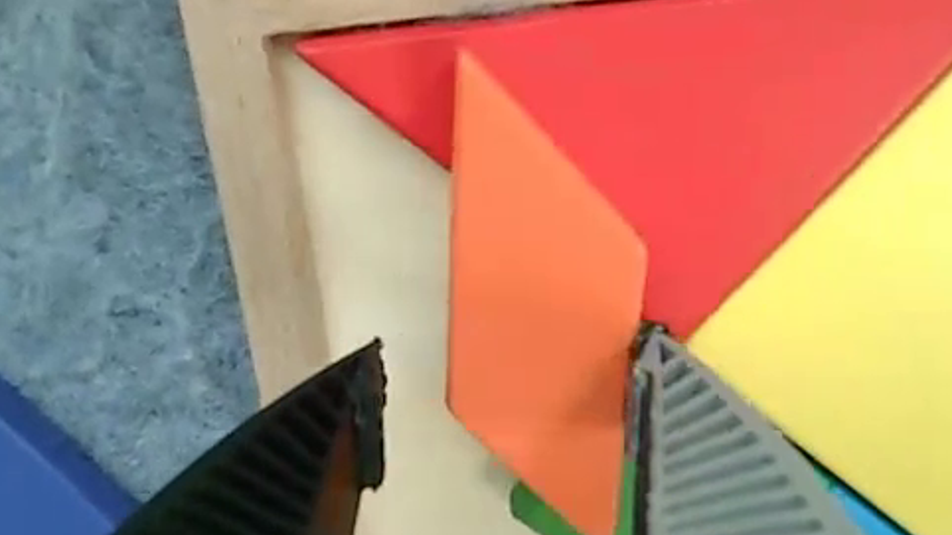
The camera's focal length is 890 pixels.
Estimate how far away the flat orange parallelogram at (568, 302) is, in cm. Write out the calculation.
Physical size: about 2.7 cm
Edges: (448, 300), (642, 304)
Size in the image = sqrt((642 - 448)^2 + (304 - 300)^2) = 194 px
Depth = focal length * physical size / size in the image = 890 * 2.7 / 194 = 12.4 cm
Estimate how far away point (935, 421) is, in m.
0.132
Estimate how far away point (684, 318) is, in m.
0.128
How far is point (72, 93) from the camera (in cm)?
12.9
